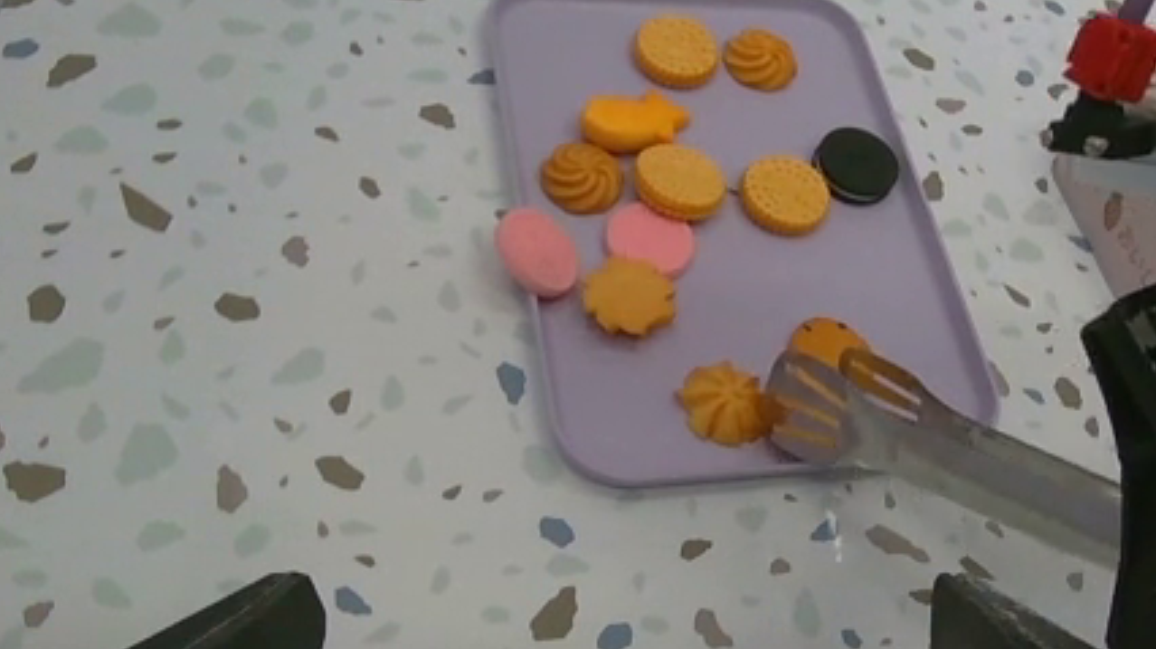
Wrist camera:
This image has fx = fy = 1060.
**The lilac tray at (875,272) doesn't move. Which way, right or left, does the small orange cookie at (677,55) need to travel in the image to reach it? Return JSON.**
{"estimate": "right"}

**Is the small orange cookie too wide to go between the gripper's fingers at their full opening of 30 millimetres? Return JSON.**
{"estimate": true}

**Which vertical direction in the image is the small orange cookie from the lilac tray at (875,272)? Answer up or down. Return JSON.**
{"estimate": "up"}

